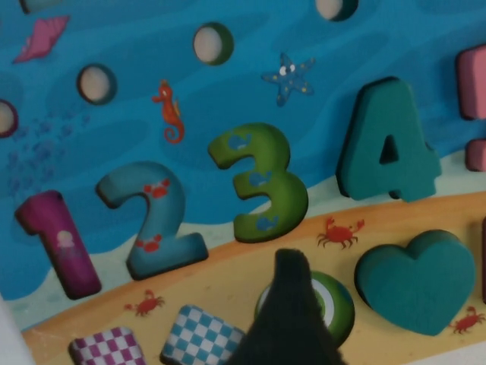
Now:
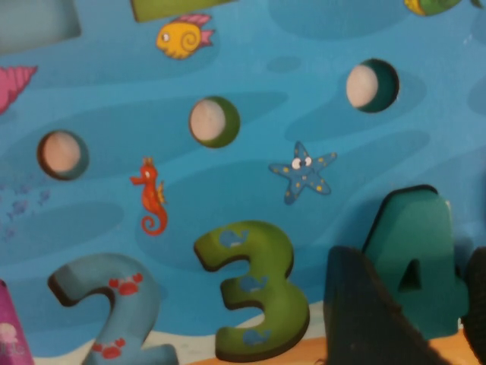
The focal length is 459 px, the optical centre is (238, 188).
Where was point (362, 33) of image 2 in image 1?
out of view
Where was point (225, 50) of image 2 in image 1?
out of view
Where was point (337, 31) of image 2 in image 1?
out of view
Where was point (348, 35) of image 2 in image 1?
out of view
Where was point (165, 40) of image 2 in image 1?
out of view
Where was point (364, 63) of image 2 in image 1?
out of view
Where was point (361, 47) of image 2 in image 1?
out of view
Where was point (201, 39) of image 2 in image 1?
out of view
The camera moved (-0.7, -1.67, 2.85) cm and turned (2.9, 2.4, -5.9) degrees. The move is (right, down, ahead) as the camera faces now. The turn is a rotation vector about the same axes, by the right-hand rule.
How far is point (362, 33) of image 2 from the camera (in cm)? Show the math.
Same point in image 1: out of view, so can't triangulate
Depth ≈ 9.7 cm
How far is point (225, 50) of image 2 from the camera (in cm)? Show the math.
Same point in image 1: out of view, so can't triangulate
Depth ≈ 9.3 cm
